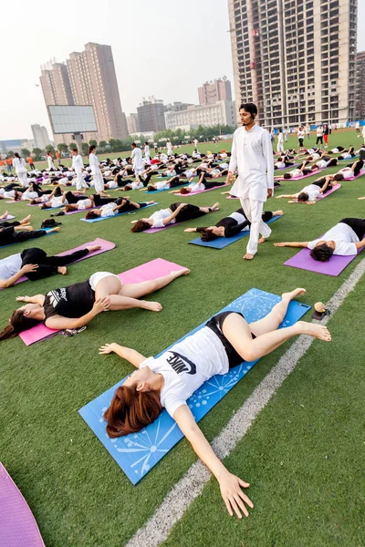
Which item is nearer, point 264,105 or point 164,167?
point 164,167

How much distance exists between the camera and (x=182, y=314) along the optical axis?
11.6ft

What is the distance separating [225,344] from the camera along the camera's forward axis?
2.50m

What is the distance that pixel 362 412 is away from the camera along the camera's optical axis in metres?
2.09

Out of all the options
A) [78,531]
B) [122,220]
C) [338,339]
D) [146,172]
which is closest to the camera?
[78,531]

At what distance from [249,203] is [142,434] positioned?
3.83m

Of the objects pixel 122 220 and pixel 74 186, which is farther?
pixel 74 186

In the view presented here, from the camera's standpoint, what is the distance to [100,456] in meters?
2.04

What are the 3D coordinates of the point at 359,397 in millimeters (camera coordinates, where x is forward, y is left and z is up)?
(2207, -1302, -919)

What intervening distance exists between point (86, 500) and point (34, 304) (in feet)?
8.52

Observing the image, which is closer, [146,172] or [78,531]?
[78,531]

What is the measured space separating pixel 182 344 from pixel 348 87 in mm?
73128

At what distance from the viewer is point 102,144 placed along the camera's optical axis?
5316 cm

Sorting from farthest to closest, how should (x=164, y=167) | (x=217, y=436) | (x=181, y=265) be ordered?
(x=164, y=167) > (x=181, y=265) > (x=217, y=436)

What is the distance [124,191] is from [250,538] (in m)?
12.9

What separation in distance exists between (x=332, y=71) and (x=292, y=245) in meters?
72.8

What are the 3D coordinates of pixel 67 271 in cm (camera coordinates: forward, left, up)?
(518, 200, 4)

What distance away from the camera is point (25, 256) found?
16.6ft

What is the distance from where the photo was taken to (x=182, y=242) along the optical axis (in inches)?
233

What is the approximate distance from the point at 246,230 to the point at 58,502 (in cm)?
532

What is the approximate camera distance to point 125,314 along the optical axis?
12.3ft

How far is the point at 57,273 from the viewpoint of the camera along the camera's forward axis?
5.16m

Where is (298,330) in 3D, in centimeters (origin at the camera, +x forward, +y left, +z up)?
(238, -93, -45)
